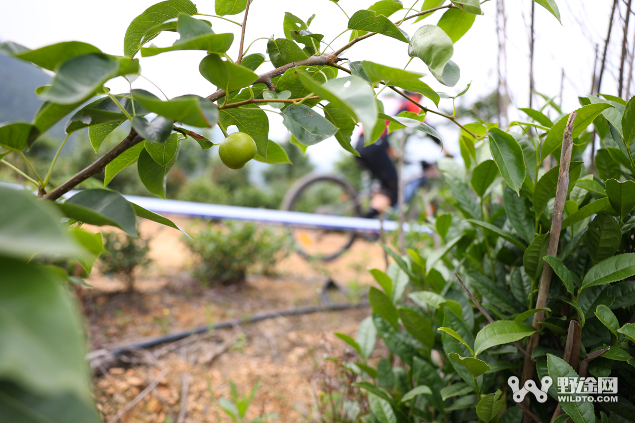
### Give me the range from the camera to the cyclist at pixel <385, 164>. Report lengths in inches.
Estimated at 124.7 inches.

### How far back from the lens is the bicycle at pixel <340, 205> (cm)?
366.3 centimetres, roughly.

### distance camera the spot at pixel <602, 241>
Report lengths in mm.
I'd say 580 millimetres.

